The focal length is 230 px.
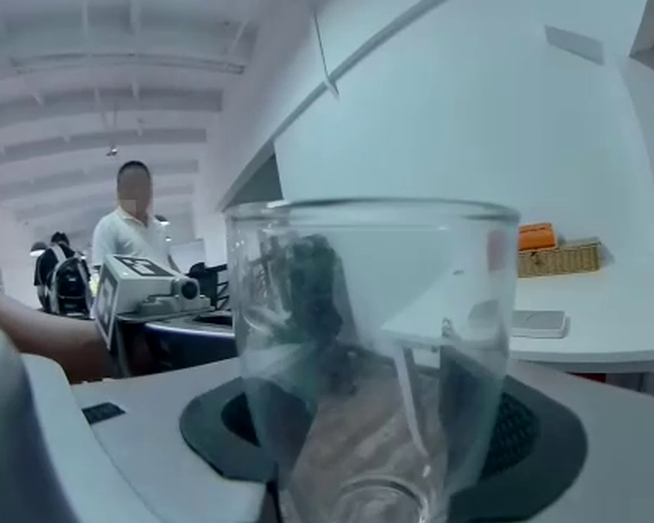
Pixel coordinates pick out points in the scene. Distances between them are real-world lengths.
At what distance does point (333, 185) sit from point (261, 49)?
1.941m

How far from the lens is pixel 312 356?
0.210 feet

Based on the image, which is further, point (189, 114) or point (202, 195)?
point (202, 195)

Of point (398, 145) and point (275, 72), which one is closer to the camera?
point (398, 145)

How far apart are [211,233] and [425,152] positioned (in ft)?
17.471

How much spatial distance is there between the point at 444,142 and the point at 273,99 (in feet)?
5.780

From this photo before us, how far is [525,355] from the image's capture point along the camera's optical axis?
14.00 inches

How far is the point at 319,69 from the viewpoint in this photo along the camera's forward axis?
4.433 feet

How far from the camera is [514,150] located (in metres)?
0.662

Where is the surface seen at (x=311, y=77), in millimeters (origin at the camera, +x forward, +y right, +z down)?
(1440, -176, -1331)

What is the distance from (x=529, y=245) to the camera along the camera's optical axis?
2.079 ft

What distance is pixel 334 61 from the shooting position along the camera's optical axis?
1.224 meters

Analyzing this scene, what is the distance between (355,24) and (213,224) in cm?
480.6

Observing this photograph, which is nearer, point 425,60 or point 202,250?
point 425,60

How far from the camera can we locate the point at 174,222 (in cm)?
562.6

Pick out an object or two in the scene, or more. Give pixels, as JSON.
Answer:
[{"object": "clear glass cup", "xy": [369, 384]}]

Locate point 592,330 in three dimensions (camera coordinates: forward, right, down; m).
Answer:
(0.286, 0.512, 0.166)

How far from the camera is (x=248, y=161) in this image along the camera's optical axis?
2635mm
